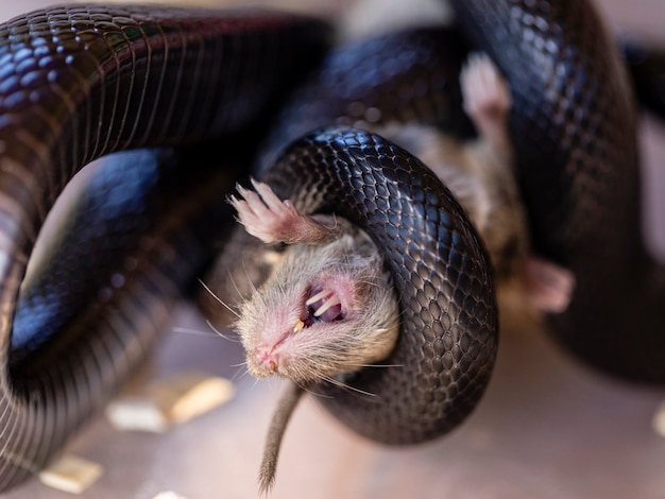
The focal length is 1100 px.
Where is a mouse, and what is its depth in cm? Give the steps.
Location: (350, 271)
Edge pixels: (248, 366), (512, 153)
Apparent size = √((512 − 248)² + (366 − 153)²) = 339 px
Physical size ≈ 5.6 cm
Depth = focal length × physical size ÷ apparent size = 1100 × 5.6 ÷ 339 = 18.2 cm
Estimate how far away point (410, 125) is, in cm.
22.0
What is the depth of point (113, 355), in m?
0.213
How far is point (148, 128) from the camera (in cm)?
19.3
